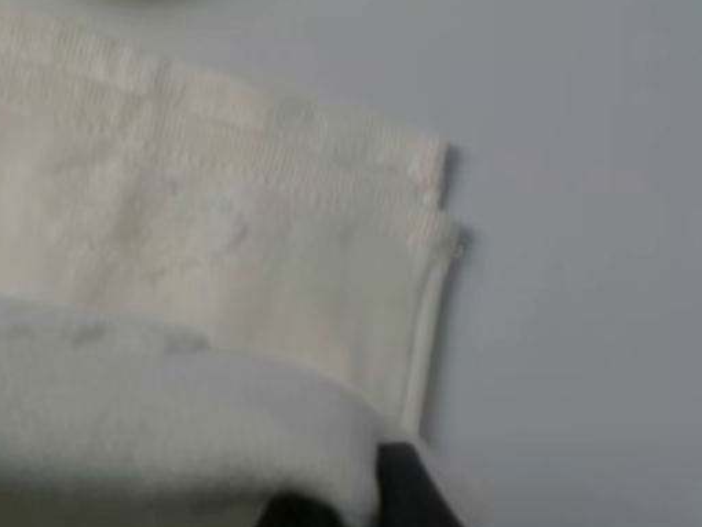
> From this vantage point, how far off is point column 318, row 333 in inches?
8.9
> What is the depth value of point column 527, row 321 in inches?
9.6
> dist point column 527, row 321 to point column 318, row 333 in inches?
2.4
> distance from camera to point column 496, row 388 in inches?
9.3
